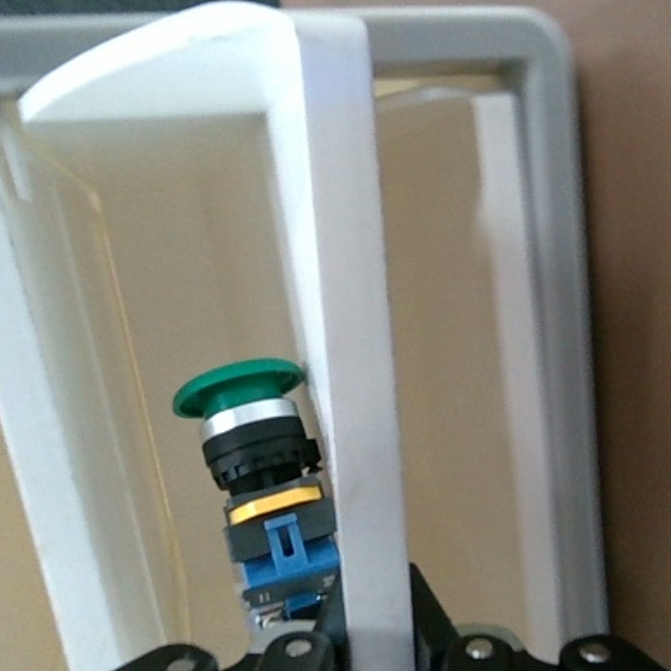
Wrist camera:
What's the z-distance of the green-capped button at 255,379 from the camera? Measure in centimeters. 15.9
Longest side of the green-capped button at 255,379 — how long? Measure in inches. 1.3
